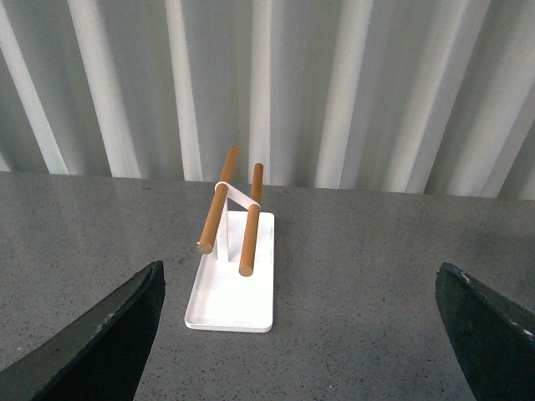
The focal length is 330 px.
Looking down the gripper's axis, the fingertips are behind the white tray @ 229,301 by 238 mm.
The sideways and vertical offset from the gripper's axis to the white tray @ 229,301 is 57 mm left and 258 mm down.
